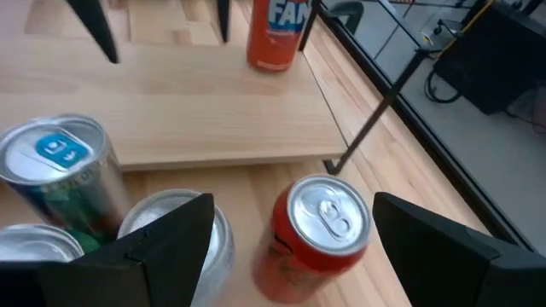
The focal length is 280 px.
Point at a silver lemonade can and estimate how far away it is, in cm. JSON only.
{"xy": [32, 242], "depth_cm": 12.1}
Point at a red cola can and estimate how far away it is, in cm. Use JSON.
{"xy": [313, 242], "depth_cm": 15.3}
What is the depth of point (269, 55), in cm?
34.4
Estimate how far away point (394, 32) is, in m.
2.539
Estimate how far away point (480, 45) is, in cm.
186.4
